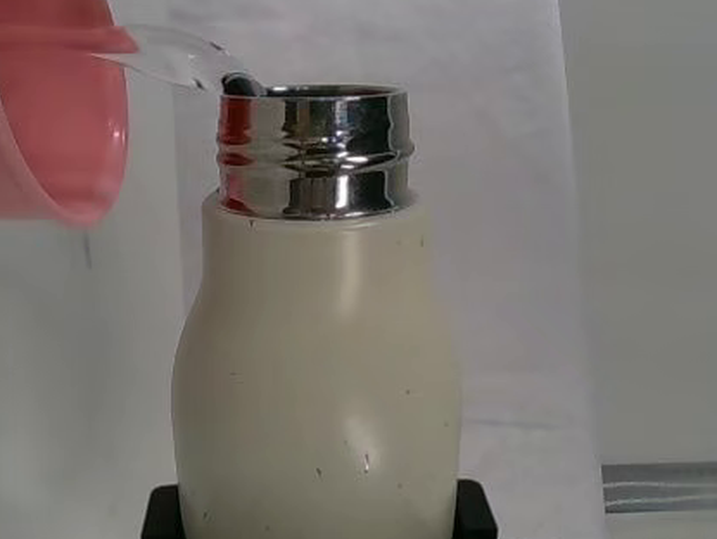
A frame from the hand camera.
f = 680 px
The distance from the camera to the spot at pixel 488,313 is 55 cm.
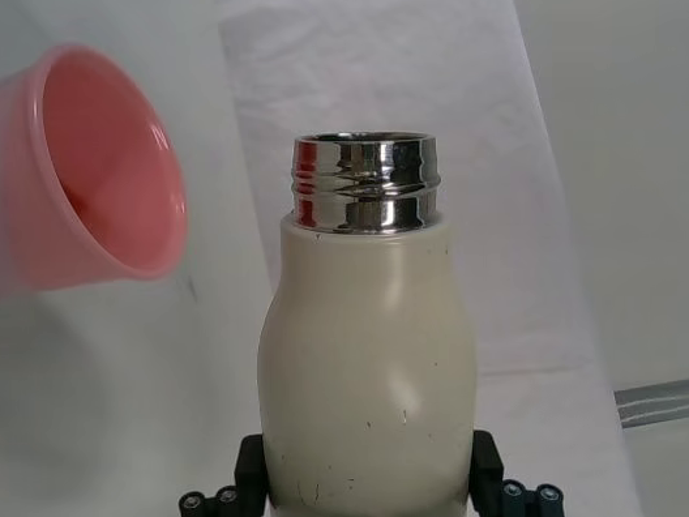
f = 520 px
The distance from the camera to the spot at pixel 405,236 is 13 cm.
